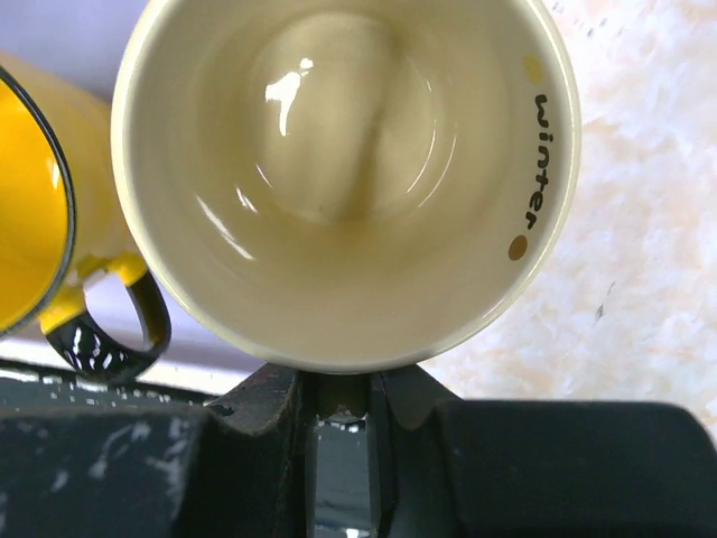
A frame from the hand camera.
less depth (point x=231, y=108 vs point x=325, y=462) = point x=231, y=108
